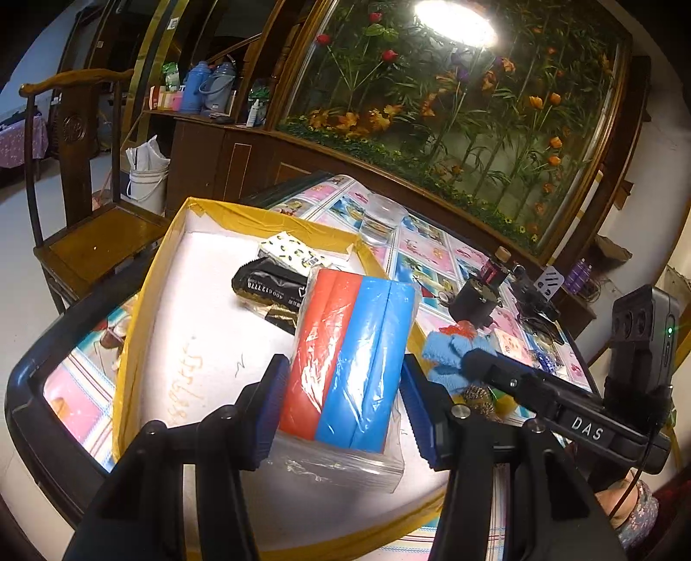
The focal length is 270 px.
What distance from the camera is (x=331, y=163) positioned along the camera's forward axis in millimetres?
1311

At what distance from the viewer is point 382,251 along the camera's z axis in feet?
1.488

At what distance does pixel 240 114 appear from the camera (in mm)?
1235

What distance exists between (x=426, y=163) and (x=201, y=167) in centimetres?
129.9

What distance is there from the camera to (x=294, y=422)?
0.099 metres

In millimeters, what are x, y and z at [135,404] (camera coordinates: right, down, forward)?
(-119, 65, 105)

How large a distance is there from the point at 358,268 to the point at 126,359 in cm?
28.9

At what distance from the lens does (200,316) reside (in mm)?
196

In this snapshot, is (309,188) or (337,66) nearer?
(309,188)

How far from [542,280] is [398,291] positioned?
0.606 metres

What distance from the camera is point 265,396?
85 mm

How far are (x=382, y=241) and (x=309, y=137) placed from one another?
45.97 inches

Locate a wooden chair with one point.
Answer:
[81,181]

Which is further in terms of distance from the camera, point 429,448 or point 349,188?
point 349,188

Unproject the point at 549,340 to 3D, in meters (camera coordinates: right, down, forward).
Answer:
(0.466, 0.114, 0.464)

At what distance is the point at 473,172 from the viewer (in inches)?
49.62

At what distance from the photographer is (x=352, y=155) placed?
1303 millimetres

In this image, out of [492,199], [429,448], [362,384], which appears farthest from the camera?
[492,199]

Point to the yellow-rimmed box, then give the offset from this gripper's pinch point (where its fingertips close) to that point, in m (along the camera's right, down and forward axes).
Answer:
[194,316], offset (-0.123, -0.013, 0.062)
